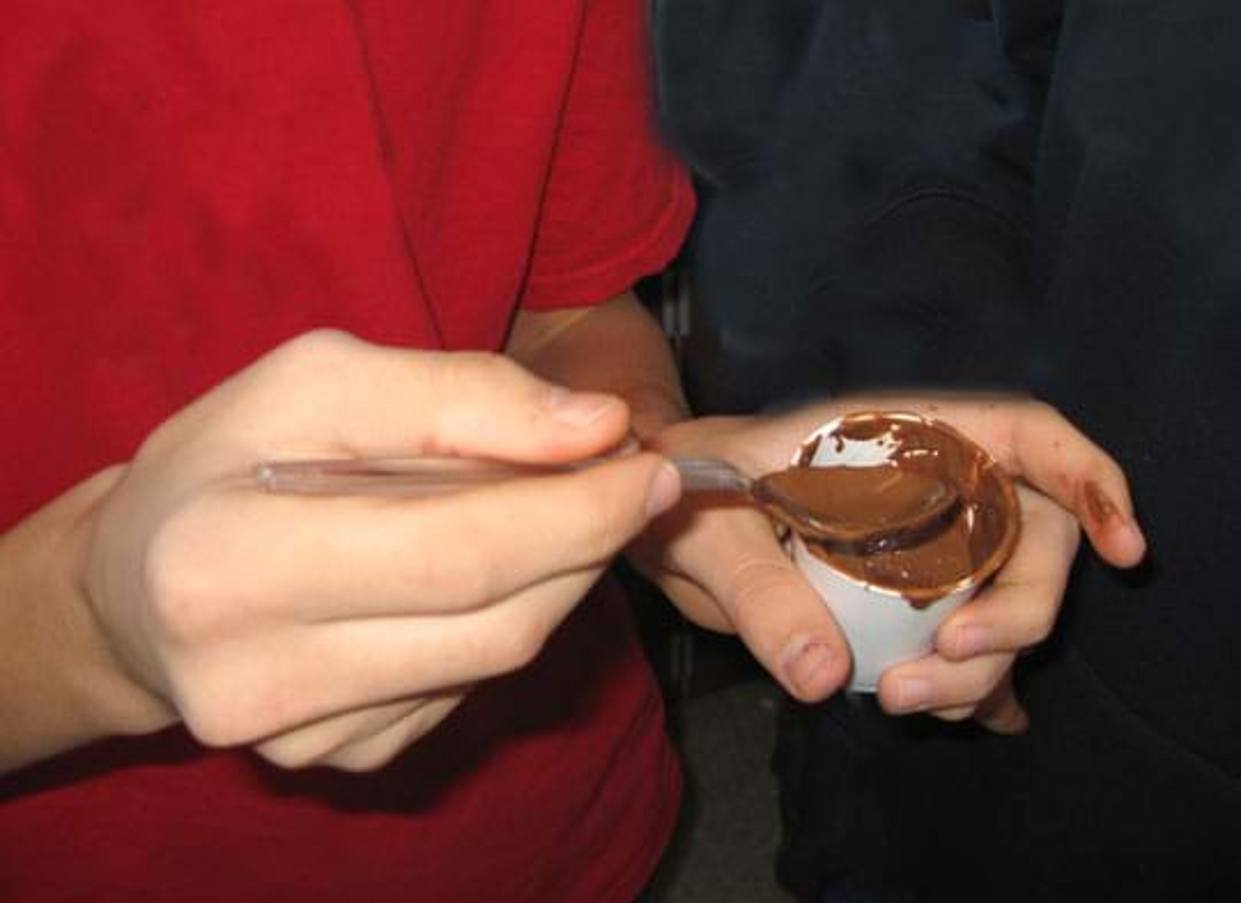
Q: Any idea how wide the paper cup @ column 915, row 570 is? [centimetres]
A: About 6.3 centimetres, judging by the image.
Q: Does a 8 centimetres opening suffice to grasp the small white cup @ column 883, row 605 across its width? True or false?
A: true
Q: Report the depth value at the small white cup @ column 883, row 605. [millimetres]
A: It's roughly 331 millimetres from the lens.
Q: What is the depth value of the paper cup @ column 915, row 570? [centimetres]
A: Approximately 34.9 centimetres.
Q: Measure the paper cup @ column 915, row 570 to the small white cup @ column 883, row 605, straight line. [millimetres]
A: 22 millimetres
